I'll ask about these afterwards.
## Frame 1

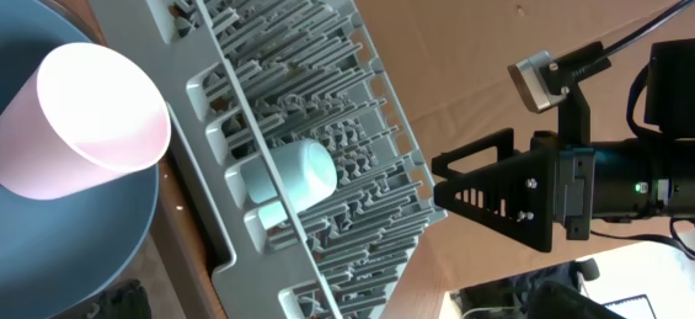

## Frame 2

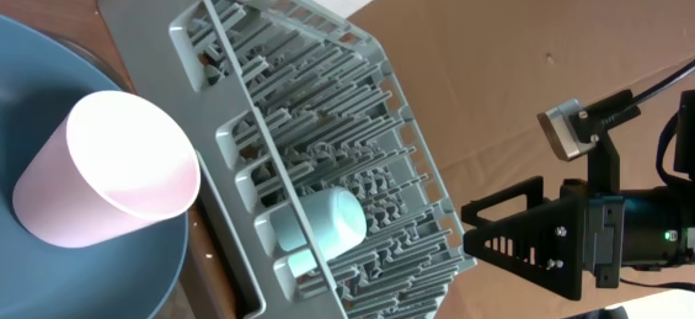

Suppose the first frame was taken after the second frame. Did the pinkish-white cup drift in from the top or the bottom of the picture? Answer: the bottom
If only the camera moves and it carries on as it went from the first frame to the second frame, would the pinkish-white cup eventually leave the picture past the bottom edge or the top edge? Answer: the bottom edge
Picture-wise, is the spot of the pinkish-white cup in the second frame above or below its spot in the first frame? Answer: below
